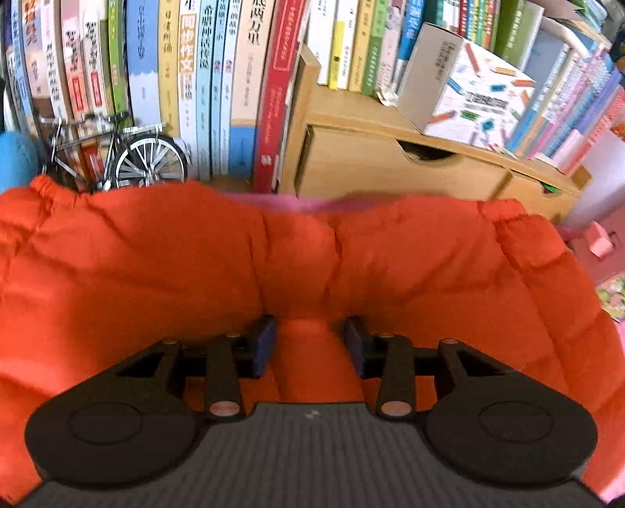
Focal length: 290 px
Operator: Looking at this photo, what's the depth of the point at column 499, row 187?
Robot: The distance from the camera to the point at column 499, row 187 comes out to 286 mm.
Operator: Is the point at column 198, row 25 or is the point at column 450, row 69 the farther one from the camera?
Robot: Checking the point at column 198, row 25 against the point at column 450, row 69, the farther from the camera turns out to be the point at column 450, row 69.
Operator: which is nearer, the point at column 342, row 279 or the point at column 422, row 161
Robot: Of the point at column 342, row 279 and the point at column 422, row 161, the camera is closer to the point at column 342, row 279.
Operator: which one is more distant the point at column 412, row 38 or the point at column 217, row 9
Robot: Of the point at column 412, row 38 and the point at column 217, row 9, the more distant from the viewpoint is the point at column 412, row 38.
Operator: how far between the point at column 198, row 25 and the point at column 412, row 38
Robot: The point at column 412, row 38 lies at a distance from the point at column 198, row 25 of about 183 mm.
